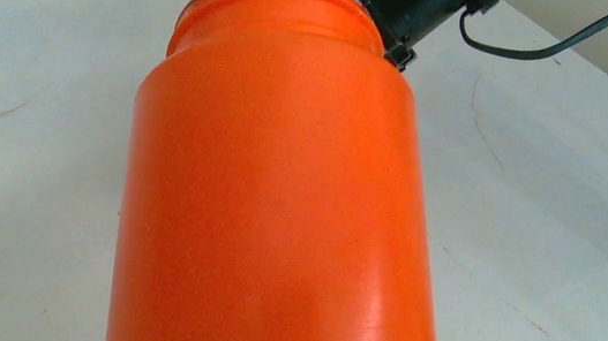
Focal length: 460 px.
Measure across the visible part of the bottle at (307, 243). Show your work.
Actual size ≈ 4.8 cm
Edge pixels: (117, 243), (426, 243)
Size in the image = 426 - 117 = 309 px
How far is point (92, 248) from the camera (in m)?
0.243
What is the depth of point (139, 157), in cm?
7.3
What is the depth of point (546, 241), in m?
0.344
